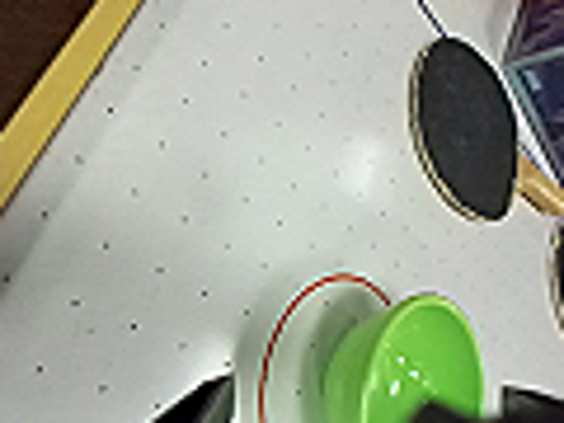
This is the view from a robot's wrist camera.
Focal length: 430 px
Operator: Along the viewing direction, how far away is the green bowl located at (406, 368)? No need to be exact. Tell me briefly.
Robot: 0.27 meters or so.
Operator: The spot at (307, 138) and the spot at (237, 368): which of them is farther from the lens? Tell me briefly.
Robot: The spot at (307, 138) is more distant.
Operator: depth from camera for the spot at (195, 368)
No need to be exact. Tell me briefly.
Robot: Its depth is about 0.20 meters.
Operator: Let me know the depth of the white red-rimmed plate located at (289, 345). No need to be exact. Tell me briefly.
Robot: Close to 0.24 meters.
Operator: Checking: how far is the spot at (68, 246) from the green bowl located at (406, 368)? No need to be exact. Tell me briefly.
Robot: My estimate is 0.21 meters.
